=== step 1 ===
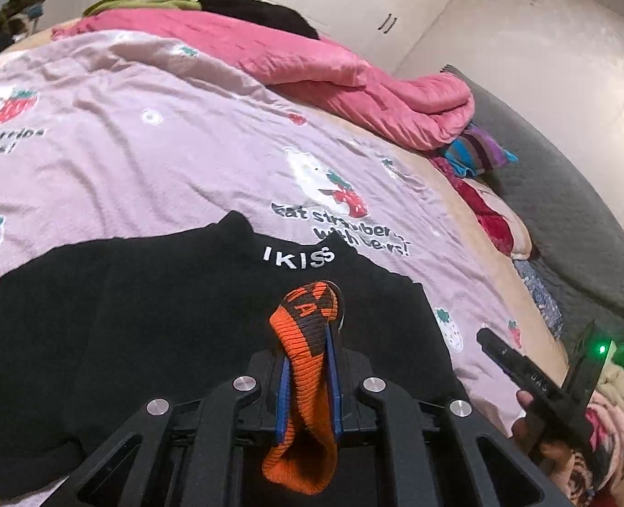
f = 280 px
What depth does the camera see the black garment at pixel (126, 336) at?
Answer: That's 15 cm.
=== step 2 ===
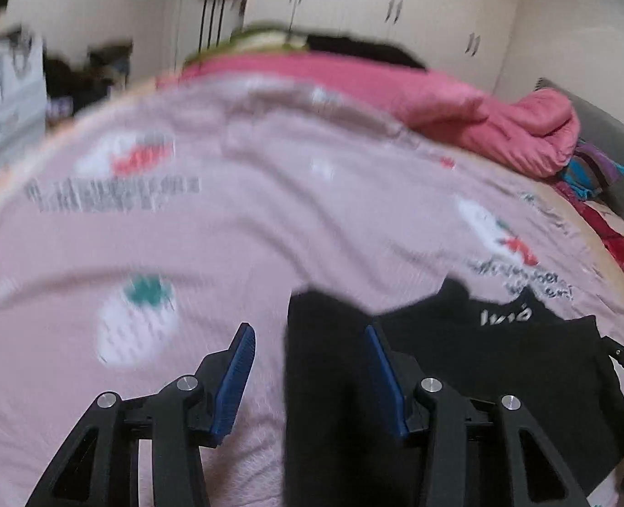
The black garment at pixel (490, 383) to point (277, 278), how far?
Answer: It's about 20 cm.
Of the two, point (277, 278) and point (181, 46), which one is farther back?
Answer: point (181, 46)
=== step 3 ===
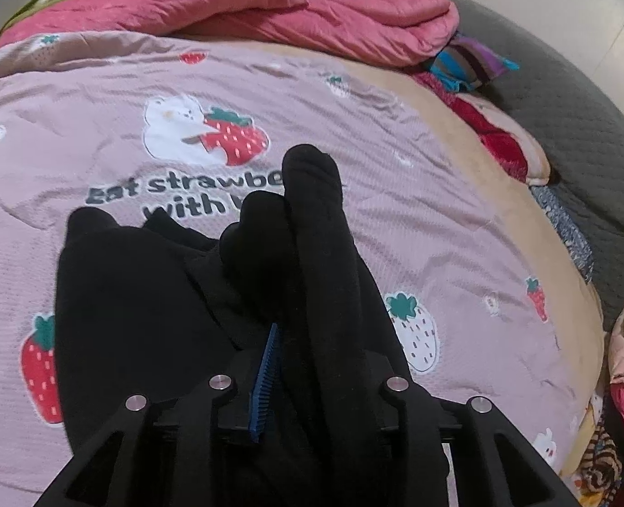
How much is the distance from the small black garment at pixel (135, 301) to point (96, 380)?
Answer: Around 5 cm.
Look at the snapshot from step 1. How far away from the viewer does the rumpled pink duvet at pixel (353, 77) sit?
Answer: Looks like 81 cm.
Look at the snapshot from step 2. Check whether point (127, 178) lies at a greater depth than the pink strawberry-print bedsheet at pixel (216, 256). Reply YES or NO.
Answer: YES.
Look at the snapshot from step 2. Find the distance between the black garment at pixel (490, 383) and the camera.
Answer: Somewhere near 17 cm.
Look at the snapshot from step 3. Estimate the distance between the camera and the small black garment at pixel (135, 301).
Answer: 13 cm or so.
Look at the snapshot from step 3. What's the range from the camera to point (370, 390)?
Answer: I'd estimate 7 cm.
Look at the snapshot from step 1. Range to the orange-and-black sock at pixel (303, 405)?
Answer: Its depth is about 9 cm.
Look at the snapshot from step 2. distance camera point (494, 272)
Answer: 30 cm.
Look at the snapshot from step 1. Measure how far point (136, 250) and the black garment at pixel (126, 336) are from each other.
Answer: It comes to 8 cm.
